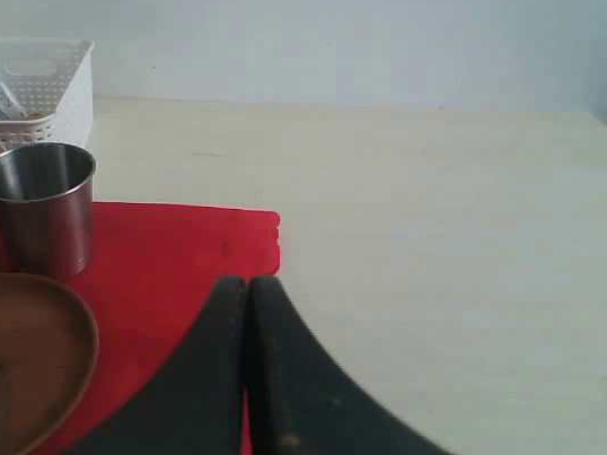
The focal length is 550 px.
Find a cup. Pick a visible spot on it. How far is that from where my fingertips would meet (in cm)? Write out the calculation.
Where the fingertips would meet: pixel (251, 318), depth ≈ 12.0 cm
Cup: pixel (36, 186), depth ≈ 41.6 cm
Forward = object depth - fingertip depth = 41.6 - 12.0 = 29.6 cm
Right of the fingertips ≈ -15.6 cm
Down from the fingertips ≈ -1.5 cm
Total distance = √(forward² + right² + down²) = √(29.6² + (-15.6)² + (-1.5)²) = 33.5 cm
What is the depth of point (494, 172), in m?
0.564
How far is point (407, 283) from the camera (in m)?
0.419
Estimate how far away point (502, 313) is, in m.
0.396
